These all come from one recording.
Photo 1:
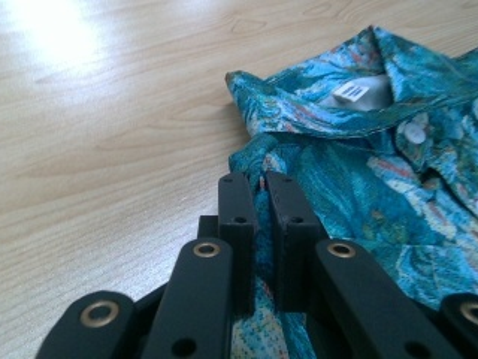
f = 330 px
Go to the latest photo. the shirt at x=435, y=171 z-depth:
7 inches
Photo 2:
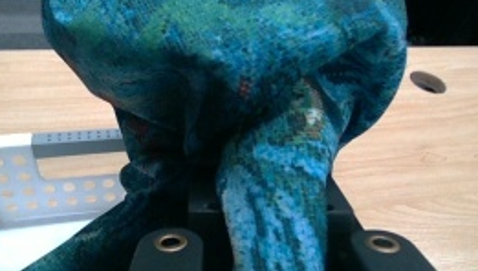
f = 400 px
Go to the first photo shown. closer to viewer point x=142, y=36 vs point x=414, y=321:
point x=414, y=321
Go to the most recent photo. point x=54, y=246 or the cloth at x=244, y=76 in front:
the cloth at x=244, y=76
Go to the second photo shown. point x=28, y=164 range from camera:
10 inches
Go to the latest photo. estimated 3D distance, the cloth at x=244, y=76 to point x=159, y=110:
1 inch
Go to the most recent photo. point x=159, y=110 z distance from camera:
4 inches
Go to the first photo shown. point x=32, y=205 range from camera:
5 inches
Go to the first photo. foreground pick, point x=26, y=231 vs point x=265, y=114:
point x=26, y=231
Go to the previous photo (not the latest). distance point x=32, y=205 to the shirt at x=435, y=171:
7 inches
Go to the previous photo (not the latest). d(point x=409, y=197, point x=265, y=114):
3 inches
